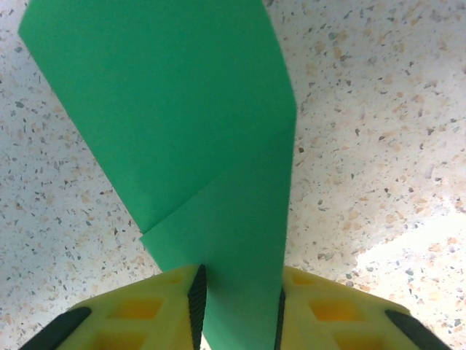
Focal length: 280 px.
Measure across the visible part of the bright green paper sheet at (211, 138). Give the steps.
Real size ≈ 8.9 cm
Opposite edges: (118, 194), (291, 91)
Size in pixels = √((291 - 118)² + (194 - 91)²) = 201 px
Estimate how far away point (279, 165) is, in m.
0.11
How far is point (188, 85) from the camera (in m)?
0.11
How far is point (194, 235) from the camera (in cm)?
11.2
